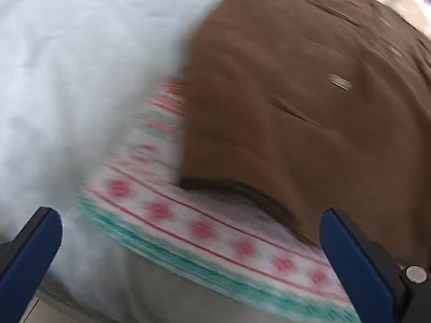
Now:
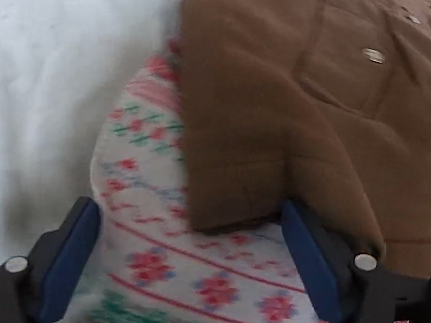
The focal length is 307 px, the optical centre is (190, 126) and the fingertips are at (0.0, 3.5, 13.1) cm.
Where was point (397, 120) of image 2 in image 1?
[348, 130]
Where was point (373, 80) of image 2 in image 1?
[333, 100]
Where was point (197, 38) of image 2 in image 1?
[198, 67]
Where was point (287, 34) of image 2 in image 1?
[267, 64]
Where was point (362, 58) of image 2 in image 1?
[328, 83]
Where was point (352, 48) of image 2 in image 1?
[321, 75]
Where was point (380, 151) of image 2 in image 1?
[329, 152]
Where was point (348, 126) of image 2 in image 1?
[305, 133]
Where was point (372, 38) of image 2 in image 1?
[341, 67]
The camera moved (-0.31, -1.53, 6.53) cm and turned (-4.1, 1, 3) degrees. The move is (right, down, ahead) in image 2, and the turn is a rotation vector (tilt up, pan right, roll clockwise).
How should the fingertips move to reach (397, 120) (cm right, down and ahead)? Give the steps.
Match in image 1: (348, 130)
Lens distortion: too large to triangulate
Depth by eye ≈ 15.5 cm
Right of the camera ≈ 12.6 cm
Down from the camera ≈ -0.3 cm
Offset = (right, down, depth) − fingertips = (12.6, -0.3, 15.5) − (0.0, 3.5, 13.1) = (12.6, -3.8, 2.4) cm
Would closing now pinch that exact spot? no
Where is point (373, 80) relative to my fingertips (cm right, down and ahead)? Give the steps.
Match in image 1: (333, 100)
Lens distortion: too large to triangulate
Depth by eye ≈ 17.3 cm
Right of the camera ≈ 12.0 cm
Down from the camera ≈ -3.0 cm
Offset = (right, down, depth) − fingertips = (12.0, -3.0, 17.3) − (0.0, 3.5, 13.1) = (12.0, -6.5, 4.2) cm
Would closing now pinch that exact spot? no
